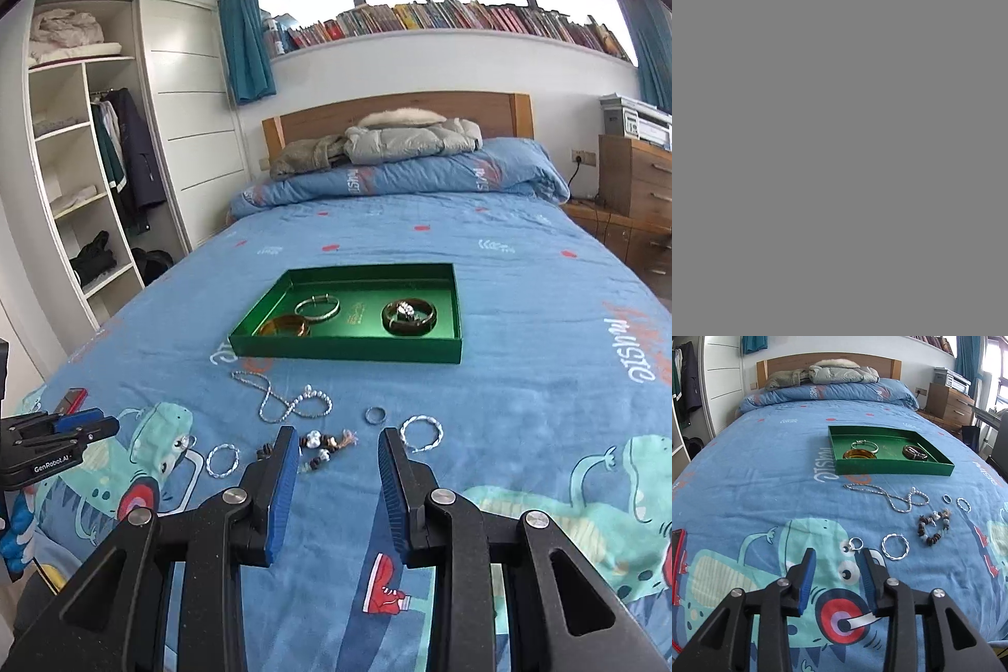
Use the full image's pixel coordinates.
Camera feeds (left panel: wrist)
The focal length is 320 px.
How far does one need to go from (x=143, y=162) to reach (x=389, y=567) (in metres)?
1.718

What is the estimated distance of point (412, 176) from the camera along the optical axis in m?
1.181

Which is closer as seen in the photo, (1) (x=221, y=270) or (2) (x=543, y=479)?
(2) (x=543, y=479)

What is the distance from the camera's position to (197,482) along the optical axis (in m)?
0.278

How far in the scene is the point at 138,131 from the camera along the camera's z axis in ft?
3.610

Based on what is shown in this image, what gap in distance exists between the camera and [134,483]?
287 mm

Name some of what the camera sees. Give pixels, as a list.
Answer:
- wardrobe [72,207]
- beaded bracelet [325,447]

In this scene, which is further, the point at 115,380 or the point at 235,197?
the point at 235,197

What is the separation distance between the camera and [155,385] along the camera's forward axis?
418 millimetres

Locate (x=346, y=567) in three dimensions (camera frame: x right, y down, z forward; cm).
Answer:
(0.8, 16.9, 19.0)

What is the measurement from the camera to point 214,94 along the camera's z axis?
146.3 centimetres

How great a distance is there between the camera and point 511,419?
0.264 meters

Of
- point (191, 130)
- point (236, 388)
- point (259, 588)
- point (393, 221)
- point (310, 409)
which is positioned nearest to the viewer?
point (259, 588)

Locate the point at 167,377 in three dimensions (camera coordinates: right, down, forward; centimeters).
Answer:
(-25.4, 5.9, 43.0)

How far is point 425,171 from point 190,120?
4.280ft

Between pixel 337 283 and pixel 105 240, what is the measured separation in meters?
1.318

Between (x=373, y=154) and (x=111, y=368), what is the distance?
3.995 ft

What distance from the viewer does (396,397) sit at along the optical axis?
12.49 inches
